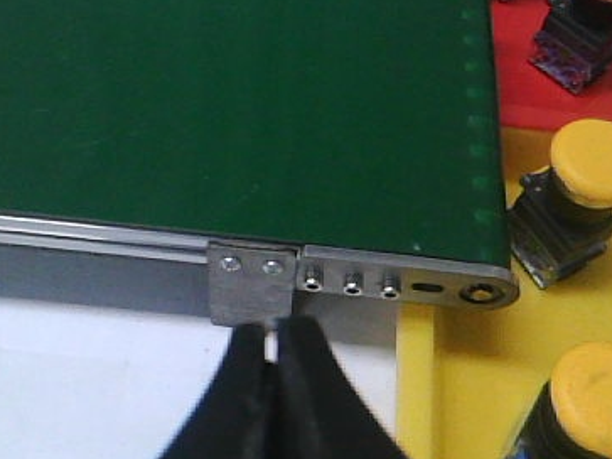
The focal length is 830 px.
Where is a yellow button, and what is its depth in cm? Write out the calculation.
Location: (609, 399)
Edge pixels: (610, 343), (610, 458)
Span in pixels = 458 − 343 = 115 px
Actual span ≈ 3.6 cm
Distance from the camera = focal length × actual span / span in pixels = 830 × 3.6 / 115 = 26.0 cm
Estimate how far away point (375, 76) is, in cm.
34.5
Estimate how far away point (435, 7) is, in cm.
36.9
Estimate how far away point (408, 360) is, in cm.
32.1
